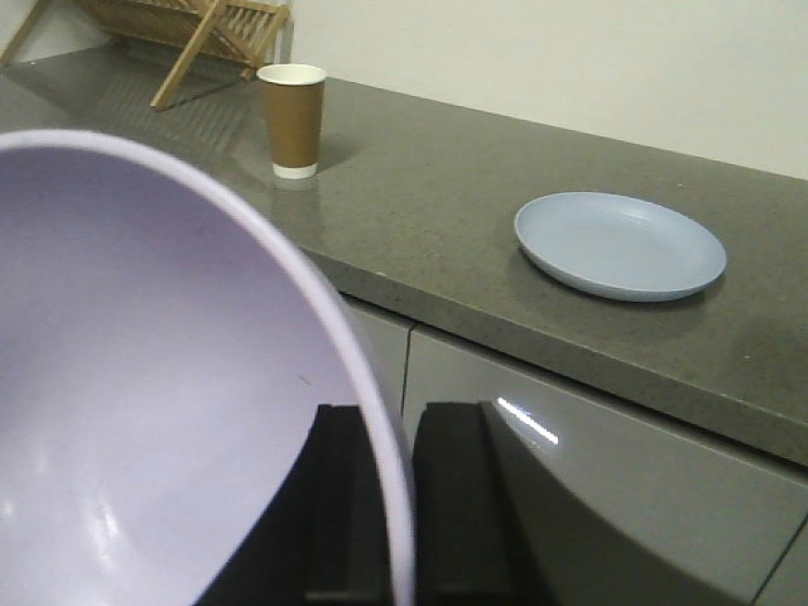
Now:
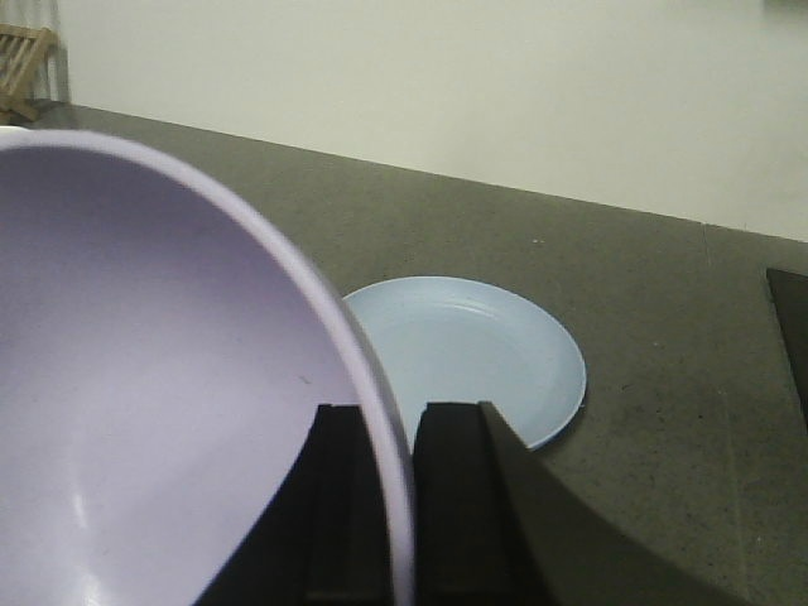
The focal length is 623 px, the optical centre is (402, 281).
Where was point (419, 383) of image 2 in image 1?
[596, 258]
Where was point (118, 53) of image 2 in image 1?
[335, 27]
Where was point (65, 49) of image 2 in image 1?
[293, 24]
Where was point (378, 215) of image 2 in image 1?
[546, 158]
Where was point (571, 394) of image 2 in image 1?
[712, 271]
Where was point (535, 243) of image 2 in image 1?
[680, 186]
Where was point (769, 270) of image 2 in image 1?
out of view
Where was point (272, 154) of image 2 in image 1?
[453, 112]
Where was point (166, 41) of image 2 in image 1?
[376, 18]
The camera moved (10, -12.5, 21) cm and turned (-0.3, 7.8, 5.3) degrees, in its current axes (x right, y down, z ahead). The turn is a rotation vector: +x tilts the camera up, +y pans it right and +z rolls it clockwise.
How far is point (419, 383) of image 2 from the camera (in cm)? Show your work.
Same point in image 1: (596, 258)
Lens distortion: small
With the camera's turn undone = (596, 258) rotated by (0.3, -7.8, -5.3) degrees = (503, 242)
Disparity in y = 242 − 383 = -141 px
Pixels from centre = 242 − 281 = -39 px
Depth = (focal length × move down − pixels from centre × move ahead) / disparity = (623 × (-12.5) − (-39) × 21) / (-141) = (-7787.5 − (-819)) / (-141) = -6968.5 / (-141) = 49.4 cm
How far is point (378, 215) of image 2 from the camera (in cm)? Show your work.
Same point in image 1: (546, 158)
Lens distortion: small
With the camera's turn undone = (546, 158) rotated by (0.3, -7.8, -5.3) degrees = (447, 148)
Disparity in x = 447 − 378 = 69 px
Pixels from centre = 447 − 402 = 45 px
Depth = (focal length × move right − pixels from centre × move ahead) / disparity = (623 × 10 − 45 × 21) / 69 = (6230 − 945) / 69 = 5285 / 69 = 76.6 cm
